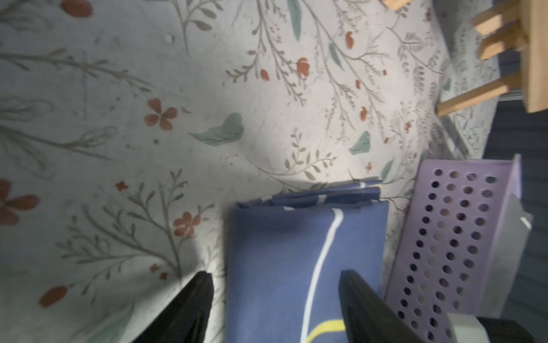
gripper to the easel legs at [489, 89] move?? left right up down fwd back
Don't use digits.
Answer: Right two hundred fifty millimetres, up sixty-eight millimetres, forward one hundred seventy-five millimetres.
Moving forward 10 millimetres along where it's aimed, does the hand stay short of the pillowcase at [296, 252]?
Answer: Yep.
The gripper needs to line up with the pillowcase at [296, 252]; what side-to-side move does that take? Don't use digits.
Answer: Right fourteen millimetres.
